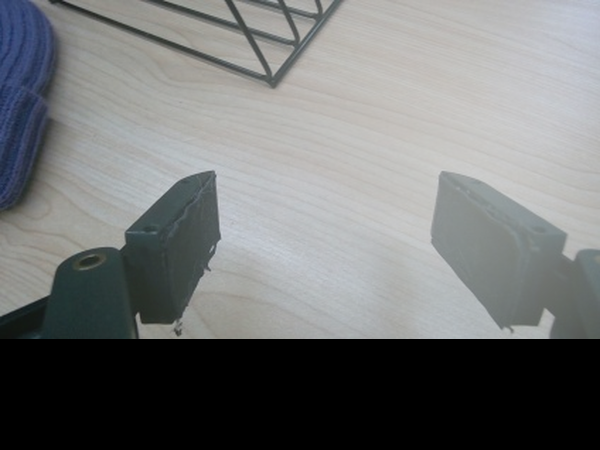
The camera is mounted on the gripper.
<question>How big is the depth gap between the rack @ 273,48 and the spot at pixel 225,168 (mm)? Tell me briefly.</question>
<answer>Close to 41 millimeters.</answer>
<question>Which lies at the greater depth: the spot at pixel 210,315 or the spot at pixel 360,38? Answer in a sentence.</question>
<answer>The spot at pixel 360,38 lies farther out.</answer>
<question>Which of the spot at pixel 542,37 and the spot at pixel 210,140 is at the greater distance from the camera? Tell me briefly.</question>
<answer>the spot at pixel 542,37</answer>
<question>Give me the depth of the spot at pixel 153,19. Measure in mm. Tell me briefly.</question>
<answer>Estimated at 211 millimeters.</answer>
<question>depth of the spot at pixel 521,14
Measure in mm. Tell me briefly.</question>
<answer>Roughly 201 millimeters from the viewpoint.</answer>
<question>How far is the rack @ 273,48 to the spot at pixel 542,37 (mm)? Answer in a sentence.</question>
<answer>It comes to 167 millimeters.</answer>
